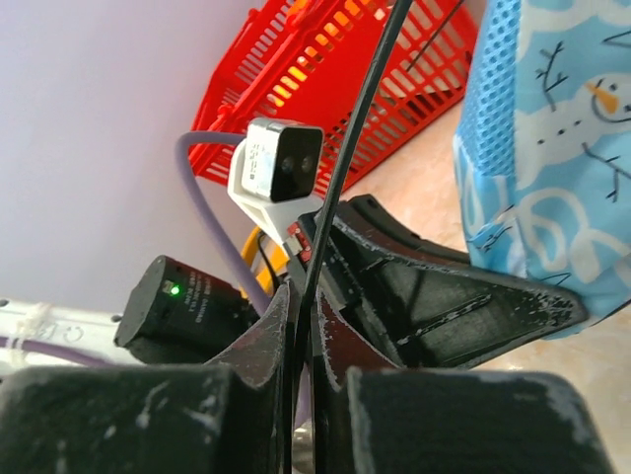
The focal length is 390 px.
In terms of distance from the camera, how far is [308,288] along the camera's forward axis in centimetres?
13.1

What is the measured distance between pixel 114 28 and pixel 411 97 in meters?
0.530

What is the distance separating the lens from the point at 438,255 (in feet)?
0.615

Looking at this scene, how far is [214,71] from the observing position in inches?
29.26

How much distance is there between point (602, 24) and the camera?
0.108 m

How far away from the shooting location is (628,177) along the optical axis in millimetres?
123

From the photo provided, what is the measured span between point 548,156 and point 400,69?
15.10 inches

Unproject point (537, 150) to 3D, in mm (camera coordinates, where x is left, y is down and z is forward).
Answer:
(-74, -30, 128)

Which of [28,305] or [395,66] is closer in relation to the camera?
[28,305]

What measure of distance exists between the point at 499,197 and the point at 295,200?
112mm

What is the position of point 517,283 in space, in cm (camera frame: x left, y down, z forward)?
(-8.4, 1.8, 15.9)

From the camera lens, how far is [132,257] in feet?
2.406

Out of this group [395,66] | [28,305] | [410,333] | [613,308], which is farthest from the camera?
[395,66]

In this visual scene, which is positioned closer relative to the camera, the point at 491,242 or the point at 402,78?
the point at 491,242

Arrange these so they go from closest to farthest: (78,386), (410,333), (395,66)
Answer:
(78,386) → (410,333) → (395,66)

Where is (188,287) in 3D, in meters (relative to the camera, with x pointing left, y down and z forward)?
(0.070, 0.026, 0.215)

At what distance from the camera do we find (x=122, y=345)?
0.680 ft

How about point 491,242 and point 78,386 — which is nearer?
point 78,386

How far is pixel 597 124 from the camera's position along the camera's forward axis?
0.120 m

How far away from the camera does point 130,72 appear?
0.684 m

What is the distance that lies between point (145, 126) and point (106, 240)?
221 millimetres

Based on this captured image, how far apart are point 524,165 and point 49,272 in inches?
30.12

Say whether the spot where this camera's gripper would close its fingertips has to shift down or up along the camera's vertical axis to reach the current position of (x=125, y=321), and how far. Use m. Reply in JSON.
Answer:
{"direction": "down", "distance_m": 0.026}

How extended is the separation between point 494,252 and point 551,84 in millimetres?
70

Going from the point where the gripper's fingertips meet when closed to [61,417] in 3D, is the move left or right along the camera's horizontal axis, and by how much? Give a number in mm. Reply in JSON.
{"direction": "left", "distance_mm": 17}

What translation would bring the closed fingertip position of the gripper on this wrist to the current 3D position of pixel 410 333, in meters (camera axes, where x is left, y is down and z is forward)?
(-0.049, 0.024, 0.036)

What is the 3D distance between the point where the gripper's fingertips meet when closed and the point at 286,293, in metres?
0.021
